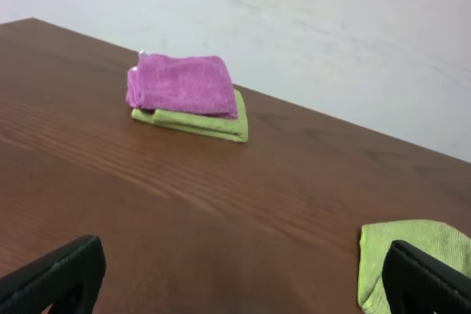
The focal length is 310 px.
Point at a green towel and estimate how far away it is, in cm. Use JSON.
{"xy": [429, 234], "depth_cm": 38.1}
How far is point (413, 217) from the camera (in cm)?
41.3
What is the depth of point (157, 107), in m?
0.408
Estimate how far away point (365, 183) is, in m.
0.450
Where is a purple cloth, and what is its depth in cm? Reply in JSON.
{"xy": [174, 84], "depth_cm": 44.0}
